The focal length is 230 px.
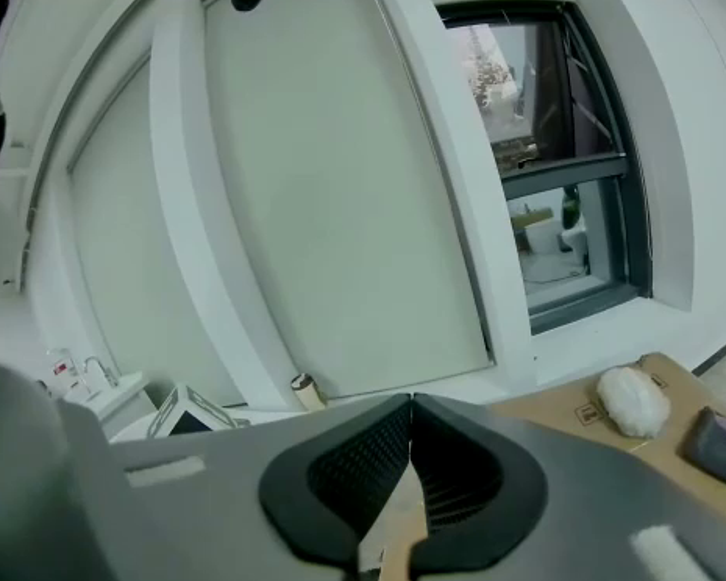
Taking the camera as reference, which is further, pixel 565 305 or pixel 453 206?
pixel 565 305

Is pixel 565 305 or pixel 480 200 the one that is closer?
pixel 480 200

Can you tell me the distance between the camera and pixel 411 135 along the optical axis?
659 mm

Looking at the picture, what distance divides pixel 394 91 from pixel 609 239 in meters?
1.230

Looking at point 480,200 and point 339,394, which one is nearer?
point 480,200

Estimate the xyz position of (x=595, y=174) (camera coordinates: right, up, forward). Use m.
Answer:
(0.899, 0.476, 0.589)

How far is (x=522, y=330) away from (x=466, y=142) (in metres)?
0.533

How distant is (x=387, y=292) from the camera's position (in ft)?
2.682

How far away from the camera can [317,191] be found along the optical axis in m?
0.783

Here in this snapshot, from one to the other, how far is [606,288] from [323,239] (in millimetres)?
1336

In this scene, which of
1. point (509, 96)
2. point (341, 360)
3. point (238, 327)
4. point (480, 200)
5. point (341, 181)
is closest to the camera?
point (480, 200)

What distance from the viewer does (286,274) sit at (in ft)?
2.948

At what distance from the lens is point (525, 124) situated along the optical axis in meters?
1.087

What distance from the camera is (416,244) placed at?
74.9 centimetres

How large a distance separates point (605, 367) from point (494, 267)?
1.789 feet

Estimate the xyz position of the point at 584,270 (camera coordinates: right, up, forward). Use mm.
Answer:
(1370, 120, 1065)

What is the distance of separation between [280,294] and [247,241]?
244 millimetres

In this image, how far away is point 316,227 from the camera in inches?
32.23

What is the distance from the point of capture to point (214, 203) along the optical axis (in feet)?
2.674

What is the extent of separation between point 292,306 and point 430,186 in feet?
2.191

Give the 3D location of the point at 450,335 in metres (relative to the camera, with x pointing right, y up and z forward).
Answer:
(0.312, -0.165, 0.803)

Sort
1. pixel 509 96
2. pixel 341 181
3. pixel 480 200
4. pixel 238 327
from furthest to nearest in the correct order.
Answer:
1. pixel 509 96
2. pixel 238 327
3. pixel 341 181
4. pixel 480 200

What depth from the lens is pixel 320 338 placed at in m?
0.938
